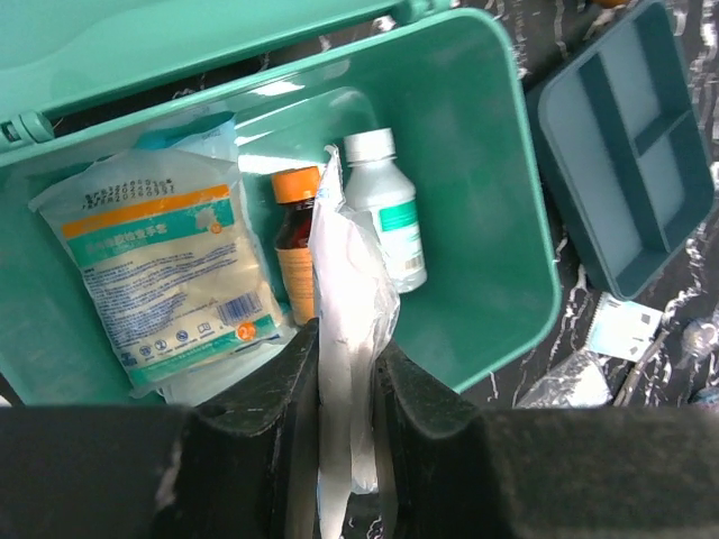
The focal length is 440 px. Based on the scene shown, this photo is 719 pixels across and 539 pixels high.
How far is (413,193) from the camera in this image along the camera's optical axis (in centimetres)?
26.8

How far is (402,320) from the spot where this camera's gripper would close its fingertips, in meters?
0.13

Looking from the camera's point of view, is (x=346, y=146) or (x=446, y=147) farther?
(x=346, y=146)

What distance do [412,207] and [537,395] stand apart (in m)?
0.25

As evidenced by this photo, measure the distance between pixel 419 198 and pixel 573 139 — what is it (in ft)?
0.58

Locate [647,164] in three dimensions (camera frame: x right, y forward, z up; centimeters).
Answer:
(27.8, 40.8, 10.1)

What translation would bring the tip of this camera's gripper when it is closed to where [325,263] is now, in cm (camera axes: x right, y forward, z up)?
(-0.6, -2.3, 2.1)

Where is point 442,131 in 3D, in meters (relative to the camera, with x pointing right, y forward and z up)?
(0.049, 0.236, 0.075)

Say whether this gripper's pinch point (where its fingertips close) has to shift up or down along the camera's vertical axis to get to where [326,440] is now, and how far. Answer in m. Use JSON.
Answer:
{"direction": "down", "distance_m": 0.027}

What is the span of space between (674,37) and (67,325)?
0.47 m

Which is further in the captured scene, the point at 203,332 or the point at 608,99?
the point at 608,99

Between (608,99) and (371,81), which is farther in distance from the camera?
(608,99)

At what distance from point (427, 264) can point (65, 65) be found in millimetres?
225

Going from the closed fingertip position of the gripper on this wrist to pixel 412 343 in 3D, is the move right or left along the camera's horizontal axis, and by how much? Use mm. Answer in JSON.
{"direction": "right", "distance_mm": 37}

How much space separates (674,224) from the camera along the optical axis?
1.416 feet

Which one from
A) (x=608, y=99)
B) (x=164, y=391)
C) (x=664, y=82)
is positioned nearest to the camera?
(x=164, y=391)

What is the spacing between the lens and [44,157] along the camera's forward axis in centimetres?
12.9

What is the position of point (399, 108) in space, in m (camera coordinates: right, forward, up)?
(0.028, 0.262, 0.098)

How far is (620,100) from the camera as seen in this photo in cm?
37.8

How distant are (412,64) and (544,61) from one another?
179mm

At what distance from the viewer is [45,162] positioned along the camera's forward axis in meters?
0.15

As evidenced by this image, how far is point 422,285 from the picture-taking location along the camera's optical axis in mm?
301

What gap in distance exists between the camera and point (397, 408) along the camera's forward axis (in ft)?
0.25

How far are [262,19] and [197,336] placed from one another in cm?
14.9

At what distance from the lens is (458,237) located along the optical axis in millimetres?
264

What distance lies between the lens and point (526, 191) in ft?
0.67

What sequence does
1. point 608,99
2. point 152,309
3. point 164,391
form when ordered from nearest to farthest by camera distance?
point 152,309, point 164,391, point 608,99
